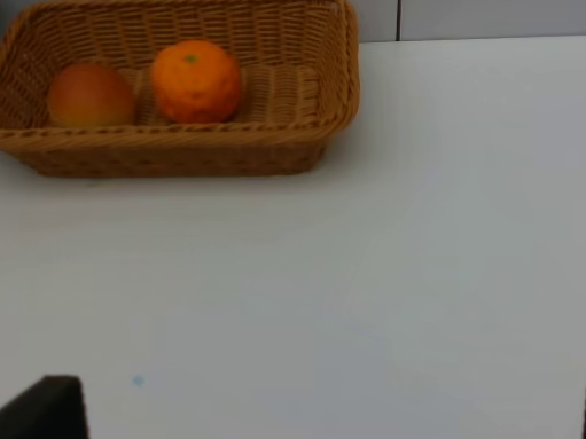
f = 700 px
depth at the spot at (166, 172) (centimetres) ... 55.9
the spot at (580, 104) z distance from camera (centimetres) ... 59.9
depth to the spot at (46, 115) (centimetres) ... 63.2
